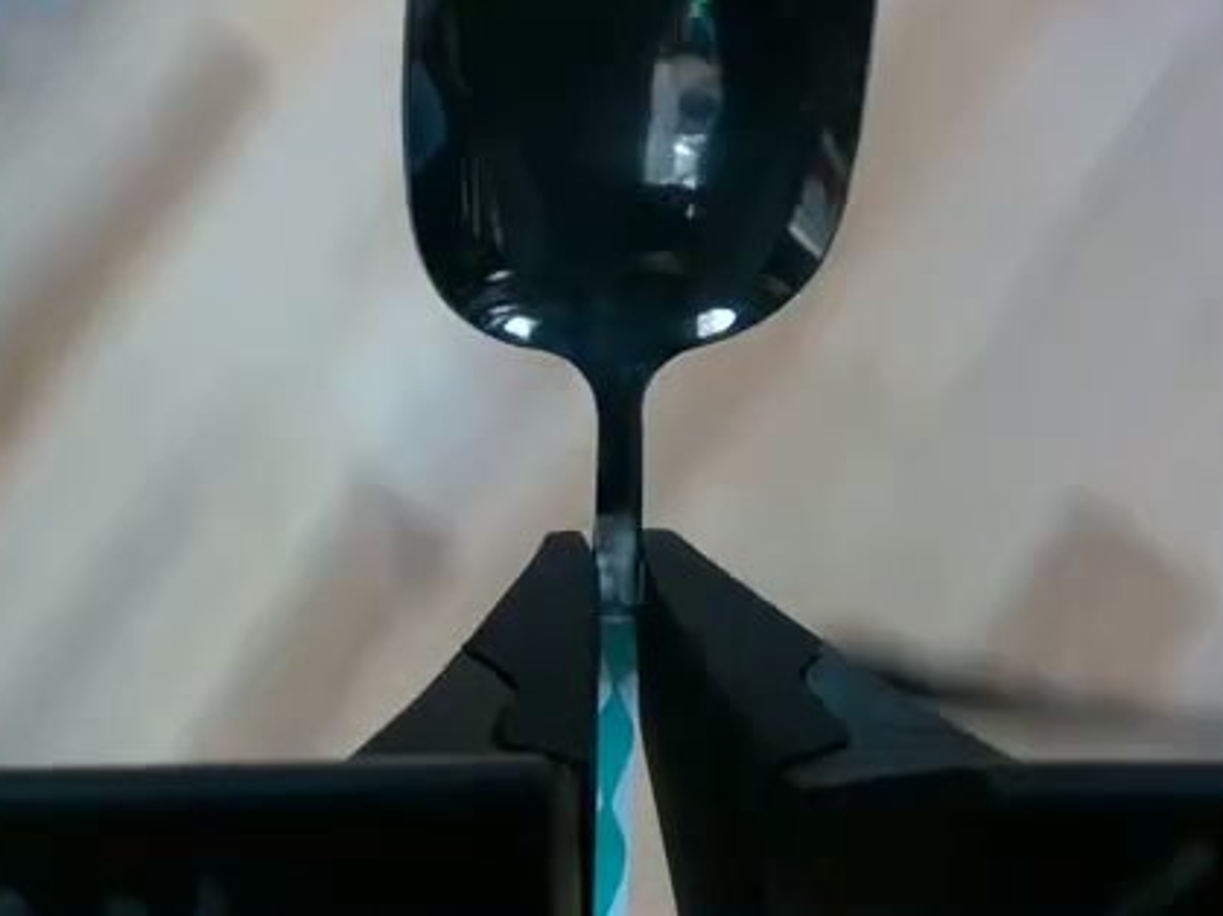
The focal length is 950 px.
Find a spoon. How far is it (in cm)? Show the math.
Position in the image: (646, 7)
Edges: (424, 264), (809, 277)
Size in the image = √((809 - 424)² + (277 - 264)²) = 385 px
True size ≈ 4.1 cm
Distance from the camera = focal length · true size / size in the image = 950 · 4.1 / 385 = 10.1 cm
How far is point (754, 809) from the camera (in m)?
0.06
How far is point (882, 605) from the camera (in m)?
0.26
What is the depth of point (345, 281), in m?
0.29
